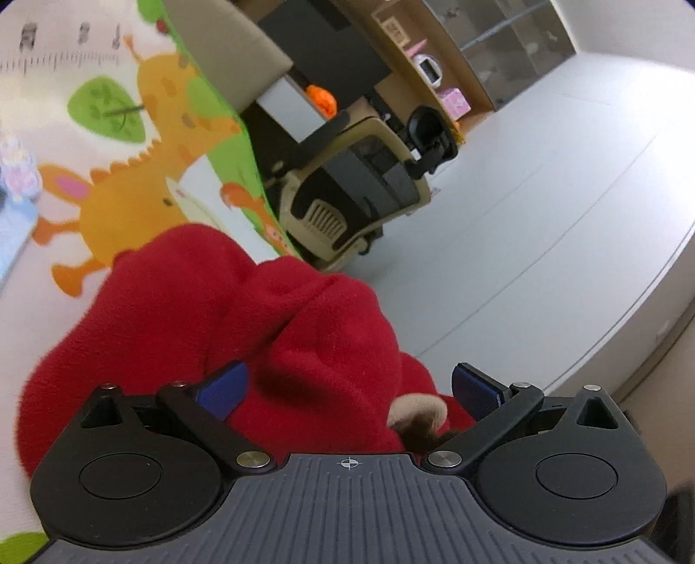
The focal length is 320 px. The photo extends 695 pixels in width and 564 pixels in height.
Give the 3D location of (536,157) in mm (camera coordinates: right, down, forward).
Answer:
(862, -595, 1236)

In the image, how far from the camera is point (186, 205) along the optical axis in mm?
358

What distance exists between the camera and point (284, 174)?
3.298 feet

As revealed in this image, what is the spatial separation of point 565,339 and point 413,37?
5.865 feet

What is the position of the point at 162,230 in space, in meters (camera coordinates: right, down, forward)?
(-0.187, -0.057, 0.284)

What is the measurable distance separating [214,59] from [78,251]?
1.209 metres

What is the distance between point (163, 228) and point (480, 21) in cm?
220.1

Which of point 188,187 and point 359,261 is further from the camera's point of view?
point 359,261

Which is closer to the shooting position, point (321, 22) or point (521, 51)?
point (321, 22)

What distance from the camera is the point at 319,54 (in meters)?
1.373

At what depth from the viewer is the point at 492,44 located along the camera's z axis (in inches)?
59.04

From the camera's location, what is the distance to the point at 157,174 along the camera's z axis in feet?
1.126

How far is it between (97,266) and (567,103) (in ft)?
6.627

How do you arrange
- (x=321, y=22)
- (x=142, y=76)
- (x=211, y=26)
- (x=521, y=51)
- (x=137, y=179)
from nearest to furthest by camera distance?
(x=137, y=179)
(x=142, y=76)
(x=211, y=26)
(x=321, y=22)
(x=521, y=51)

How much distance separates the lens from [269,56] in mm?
1024

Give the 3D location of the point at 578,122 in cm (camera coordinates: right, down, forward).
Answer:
(112.4, -80.6, 114.7)

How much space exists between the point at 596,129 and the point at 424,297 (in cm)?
116.4

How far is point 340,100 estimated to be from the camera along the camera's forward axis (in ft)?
5.027

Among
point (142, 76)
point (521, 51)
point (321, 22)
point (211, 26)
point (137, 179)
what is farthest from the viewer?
point (521, 51)

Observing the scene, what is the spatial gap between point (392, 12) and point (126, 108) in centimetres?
176.9

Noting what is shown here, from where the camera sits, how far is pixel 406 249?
1.494 m

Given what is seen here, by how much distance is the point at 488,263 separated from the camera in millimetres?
1115
